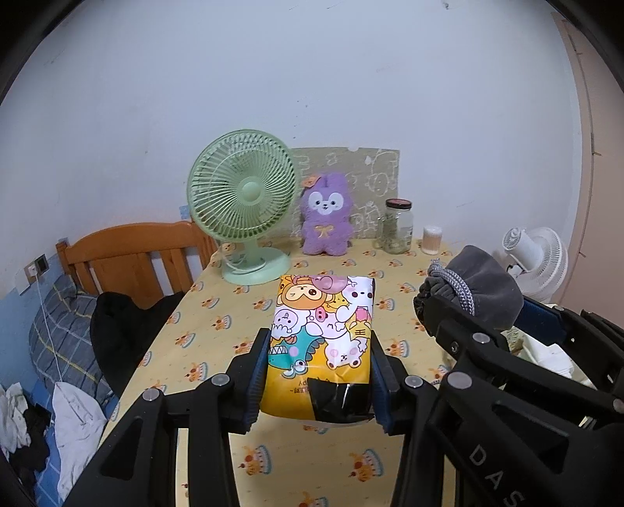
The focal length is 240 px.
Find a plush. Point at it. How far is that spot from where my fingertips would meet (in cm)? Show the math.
Where the fingertips would meet: at (314, 335), depth ≈ 13.1 cm
Plush: at (326, 203), depth ≈ 60.6 cm
Forward = object depth - fingertip depth = 60.6 - 13.1 = 47.5 cm
Right of the fingertips ≈ 3.0 cm
Down from the fingertips ≈ -21.6 cm
Straight-line distance = √(forward² + right² + down²) = √(47.5² + 3.0² + (-21.6)²) = 52.3 cm
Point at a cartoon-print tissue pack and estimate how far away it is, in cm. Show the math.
Pixel: (319, 349)
Edges: (268, 349), (369, 351)
Size in the image = √((369 - 268)² + (351 - 349)²) = 101 px
Actual size ≈ 4.4 cm
Distance from the camera = focal length × actual size / size in the image = 240 × 4.4 / 101 = 10.5 cm
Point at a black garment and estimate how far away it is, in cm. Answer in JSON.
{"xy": [124, 330], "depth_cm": 60.5}
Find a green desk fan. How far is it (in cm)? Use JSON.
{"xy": [245, 180], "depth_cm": 38.2}
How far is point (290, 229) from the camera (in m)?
0.727
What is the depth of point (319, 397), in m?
0.087
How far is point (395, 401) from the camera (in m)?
0.069
